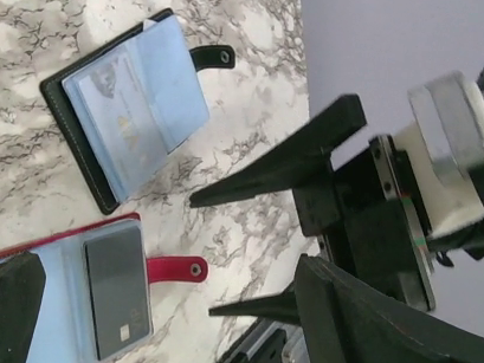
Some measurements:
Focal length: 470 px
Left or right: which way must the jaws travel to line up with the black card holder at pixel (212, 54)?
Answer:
right
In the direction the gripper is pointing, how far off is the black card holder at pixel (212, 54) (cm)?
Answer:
29.0 centimetres
